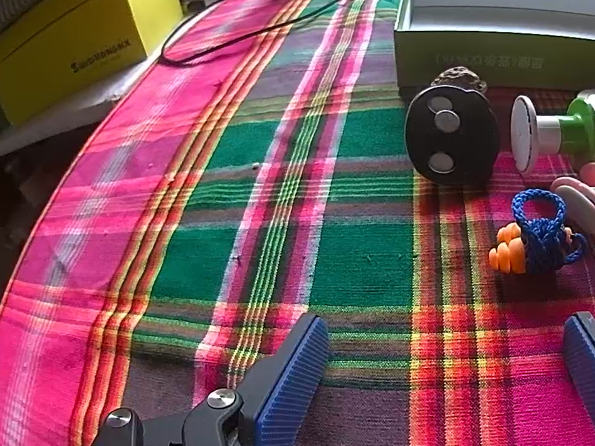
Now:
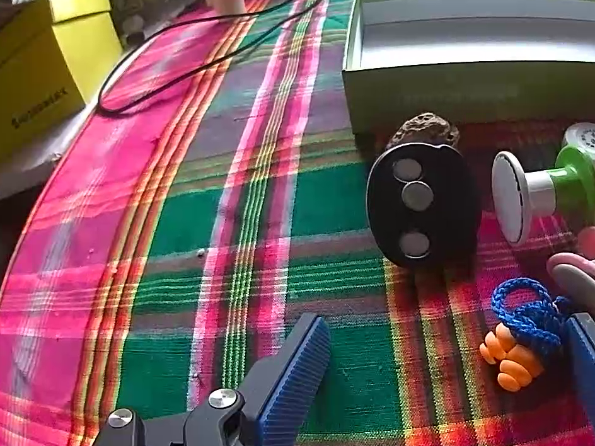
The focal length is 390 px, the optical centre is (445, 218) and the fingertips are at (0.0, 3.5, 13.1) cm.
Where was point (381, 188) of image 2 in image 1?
[419, 116]
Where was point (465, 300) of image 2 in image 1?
[478, 211]
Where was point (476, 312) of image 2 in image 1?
[486, 221]
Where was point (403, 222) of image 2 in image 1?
[433, 146]
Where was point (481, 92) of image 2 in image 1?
[511, 61]
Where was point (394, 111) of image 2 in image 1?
[435, 69]
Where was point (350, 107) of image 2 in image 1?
[397, 64]
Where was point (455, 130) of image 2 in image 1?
[484, 83]
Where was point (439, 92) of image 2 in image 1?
[473, 57]
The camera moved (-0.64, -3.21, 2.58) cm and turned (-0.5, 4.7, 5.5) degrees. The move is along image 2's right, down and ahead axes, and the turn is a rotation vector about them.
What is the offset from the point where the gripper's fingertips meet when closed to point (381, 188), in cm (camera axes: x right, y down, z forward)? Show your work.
Same point in image 1: (419, 116)
Lens distortion: small
Corrected for the turn = (419, 116) rotated by (0.5, -4.7, -5.5) degrees = (377, 116)
Disparity in y = 116 - 188 = -72 px
Pixels from centre = 116 - 218 = -102 px
Depth = (focal length * move down - pixels from centre * move ahead) / disparity = (390 * (-3.21) - (-102) * 2.58) / (-72) = (-1251.9 - (-263.16)) / (-72) = -988.74 / (-72) = 13.7 cm
Right of the camera = (x - centre x) * depth / focal length = (381 - 445) * 13.7 / 390 = -2.2 cm
Down from the camera = (y - centre y) * depth / focal length = (188 - 218) * 13.7 / 390 = -1.1 cm
From the fingertips = (right, down, depth) - fingertips = (-2.2, -1.1, 13.7) - (0.0, 3.5, 13.1) = (-2.2, -4.6, 0.6) cm
Between the fingers? no
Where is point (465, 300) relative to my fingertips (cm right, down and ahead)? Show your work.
Same point in image 1: (478, 211)
Lens distortion: small
Corrected for the turn = (478, 211) rotated by (0.5, -4.7, -5.5) degrees = (445, 206)
Disparity in y = 206 - 300 = -94 px
Pixels from centre = 206 - 218 = -12 px
Depth = (focal length * move down - pixels from centre * move ahead) / disparity = (390 * (-3.21) - (-12) * 2.58) / (-94) = (-1251.9 - (-30.96)) / (-94) = -1220.94 / (-94) = 13.0 cm
Right of the camera = (x - centre x) * depth / focal length = (465 - 445) * 13.0 / 390 = 0.7 cm
Down from the camera = (y - centre y) * depth / focal length = (300 - 218) * 13.0 / 390 = 2.7 cm
From the fingertips = (right, down, depth) - fingertips = (0.7, 2.7, 13.0) - (0.0, 3.5, 13.1) = (0.7, -0.8, -0.1) cm
Between the fingers? yes
